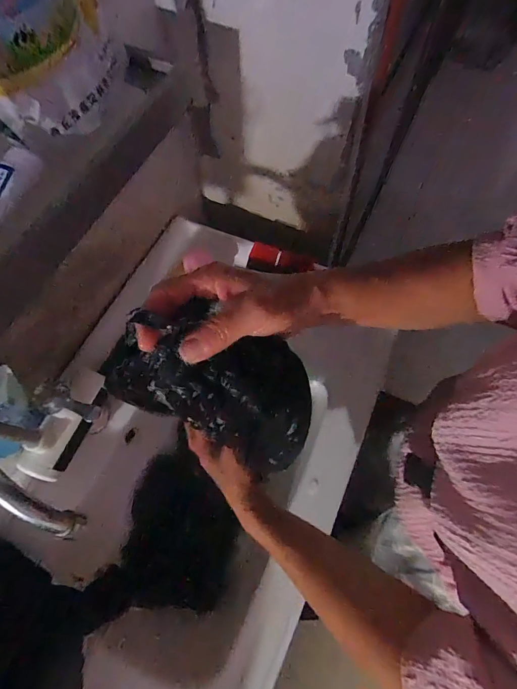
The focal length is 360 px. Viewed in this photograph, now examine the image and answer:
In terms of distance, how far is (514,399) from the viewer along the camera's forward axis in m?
0.26

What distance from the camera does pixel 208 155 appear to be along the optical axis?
0.66 meters

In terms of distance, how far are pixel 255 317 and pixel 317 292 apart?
6.5cm

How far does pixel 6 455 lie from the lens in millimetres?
458

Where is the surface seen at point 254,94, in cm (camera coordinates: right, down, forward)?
(-0.6, -36.5, 52.5)

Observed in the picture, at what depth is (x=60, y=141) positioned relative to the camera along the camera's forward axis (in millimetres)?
334

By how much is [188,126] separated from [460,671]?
74.0 cm

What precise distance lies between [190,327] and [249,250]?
445mm

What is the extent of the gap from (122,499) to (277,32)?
684mm

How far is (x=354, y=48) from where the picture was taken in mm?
423

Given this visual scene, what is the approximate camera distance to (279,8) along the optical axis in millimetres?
415

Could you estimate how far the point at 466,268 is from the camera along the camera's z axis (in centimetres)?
33.1

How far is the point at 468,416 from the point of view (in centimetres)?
30.5

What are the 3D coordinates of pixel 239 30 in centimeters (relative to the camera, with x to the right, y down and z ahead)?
(-2.4, -39.4, 45.1)

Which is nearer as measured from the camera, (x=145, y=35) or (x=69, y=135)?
(x=69, y=135)

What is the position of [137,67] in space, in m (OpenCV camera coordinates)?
(-0.134, -0.305, 0.397)

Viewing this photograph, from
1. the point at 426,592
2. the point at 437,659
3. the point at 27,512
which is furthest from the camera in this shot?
the point at 426,592

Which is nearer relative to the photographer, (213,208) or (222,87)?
(222,87)

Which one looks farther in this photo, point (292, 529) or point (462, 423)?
point (292, 529)

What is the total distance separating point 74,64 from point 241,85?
0.880 ft

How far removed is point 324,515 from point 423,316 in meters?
0.29

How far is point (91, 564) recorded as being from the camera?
19.85 inches

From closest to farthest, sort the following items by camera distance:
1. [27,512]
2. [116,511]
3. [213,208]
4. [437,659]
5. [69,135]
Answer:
[437,659]
[27,512]
[69,135]
[116,511]
[213,208]
